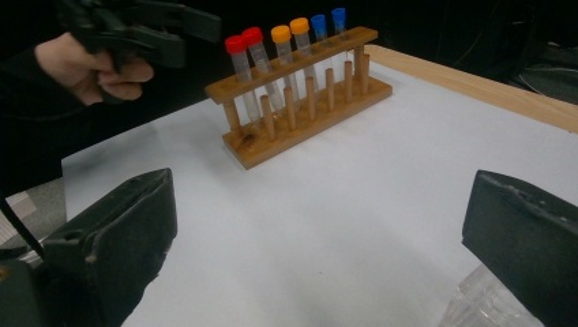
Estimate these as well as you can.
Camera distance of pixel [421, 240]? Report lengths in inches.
9.8 in
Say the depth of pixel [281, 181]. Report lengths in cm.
32.6 cm
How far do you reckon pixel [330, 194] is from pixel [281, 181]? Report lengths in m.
0.057 m
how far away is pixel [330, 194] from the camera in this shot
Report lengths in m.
0.304 m
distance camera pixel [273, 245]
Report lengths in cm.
26.7 cm
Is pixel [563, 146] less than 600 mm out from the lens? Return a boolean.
True
